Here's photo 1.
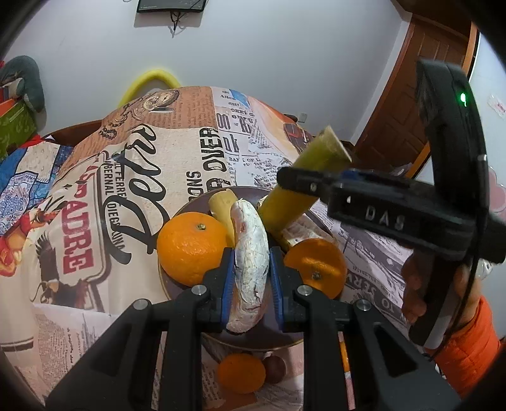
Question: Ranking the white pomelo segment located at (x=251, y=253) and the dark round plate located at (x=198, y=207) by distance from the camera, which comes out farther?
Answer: The dark round plate is further away.

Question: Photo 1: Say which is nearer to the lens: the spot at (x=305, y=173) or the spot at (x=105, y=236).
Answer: Should be the spot at (x=305, y=173).

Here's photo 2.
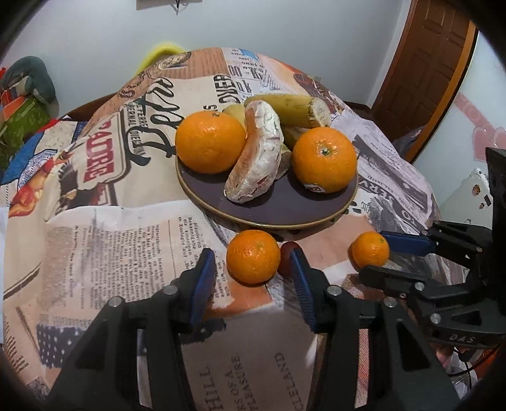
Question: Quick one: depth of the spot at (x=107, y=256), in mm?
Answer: 113 mm from the camera.

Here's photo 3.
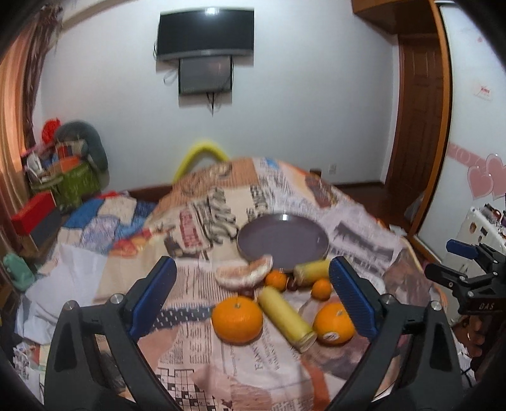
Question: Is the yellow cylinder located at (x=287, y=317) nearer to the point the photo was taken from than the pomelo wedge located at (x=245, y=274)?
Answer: yes

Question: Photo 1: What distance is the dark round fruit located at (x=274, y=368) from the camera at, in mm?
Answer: 115 mm or so.

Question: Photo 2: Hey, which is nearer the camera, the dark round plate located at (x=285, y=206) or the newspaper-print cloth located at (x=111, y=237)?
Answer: The newspaper-print cloth, I think.

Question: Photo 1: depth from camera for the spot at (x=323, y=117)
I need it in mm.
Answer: 1684 mm, roughly.

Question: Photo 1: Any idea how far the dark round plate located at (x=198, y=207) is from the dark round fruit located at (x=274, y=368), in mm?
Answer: About 183 mm, straight-line.

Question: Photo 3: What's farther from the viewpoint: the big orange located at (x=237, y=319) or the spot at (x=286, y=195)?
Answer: The spot at (x=286, y=195) is further.

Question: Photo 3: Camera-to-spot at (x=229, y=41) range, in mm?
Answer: 1041 mm.

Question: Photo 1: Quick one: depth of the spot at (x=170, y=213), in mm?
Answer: Its depth is about 220 mm.

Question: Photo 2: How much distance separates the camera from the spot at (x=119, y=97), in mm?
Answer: Looks like 347 mm.

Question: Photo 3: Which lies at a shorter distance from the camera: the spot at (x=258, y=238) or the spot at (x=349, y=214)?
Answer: The spot at (x=258, y=238) is in front.

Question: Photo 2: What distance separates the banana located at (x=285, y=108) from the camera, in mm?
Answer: Looks like 182 mm.

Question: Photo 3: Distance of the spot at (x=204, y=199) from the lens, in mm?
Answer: About 562 mm.

